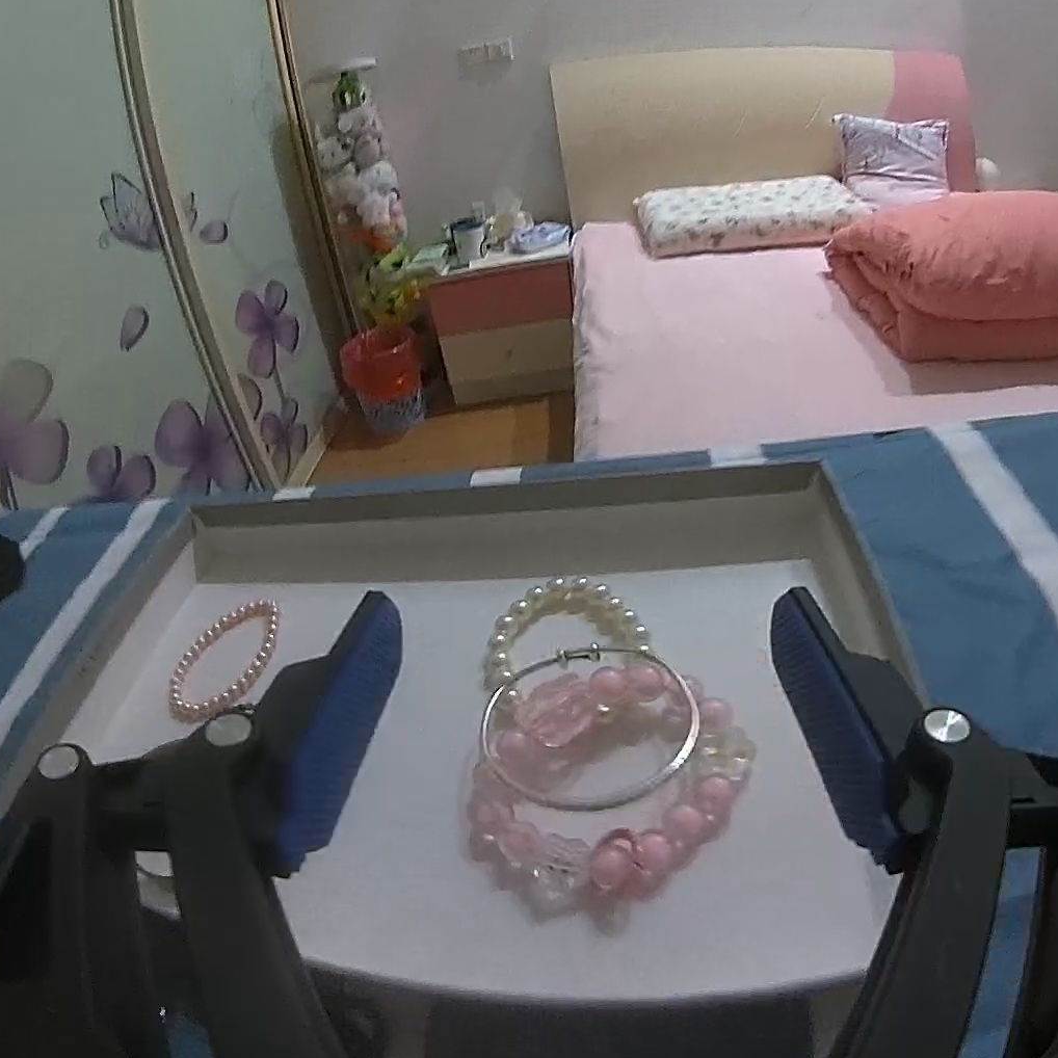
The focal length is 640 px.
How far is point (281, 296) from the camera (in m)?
1.761
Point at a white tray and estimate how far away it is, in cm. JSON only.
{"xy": [777, 906], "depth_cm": 13.8}
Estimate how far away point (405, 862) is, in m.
0.164
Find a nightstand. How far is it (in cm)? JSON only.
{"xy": [500, 315], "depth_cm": 190.3}
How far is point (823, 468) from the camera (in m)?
0.260
